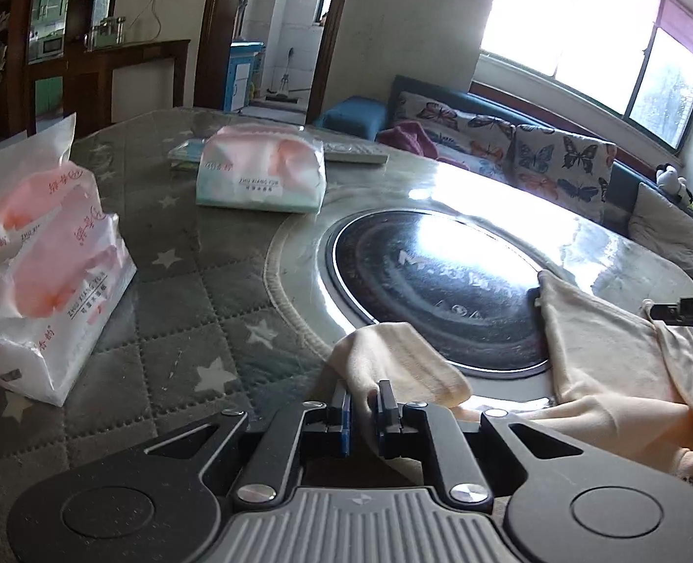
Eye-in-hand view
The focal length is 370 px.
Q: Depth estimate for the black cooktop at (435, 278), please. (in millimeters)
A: 308 millimeters
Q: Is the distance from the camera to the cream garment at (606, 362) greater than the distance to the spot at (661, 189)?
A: Nope
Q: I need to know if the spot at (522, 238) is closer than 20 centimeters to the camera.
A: Nope
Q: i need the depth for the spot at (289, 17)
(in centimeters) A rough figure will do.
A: 332 centimeters
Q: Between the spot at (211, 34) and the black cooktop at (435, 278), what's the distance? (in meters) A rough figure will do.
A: 2.32 meters
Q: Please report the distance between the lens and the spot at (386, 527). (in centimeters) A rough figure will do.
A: 5 centimeters
